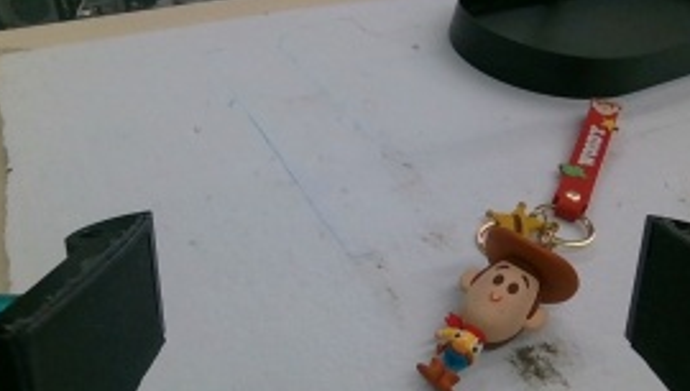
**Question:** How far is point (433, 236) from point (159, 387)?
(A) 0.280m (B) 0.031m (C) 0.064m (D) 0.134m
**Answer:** D

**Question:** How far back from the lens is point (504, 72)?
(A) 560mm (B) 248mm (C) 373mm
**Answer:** C

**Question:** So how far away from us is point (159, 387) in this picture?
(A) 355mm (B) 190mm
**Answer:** B

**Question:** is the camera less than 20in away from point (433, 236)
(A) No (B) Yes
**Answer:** B

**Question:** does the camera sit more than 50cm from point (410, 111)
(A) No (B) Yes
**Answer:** A

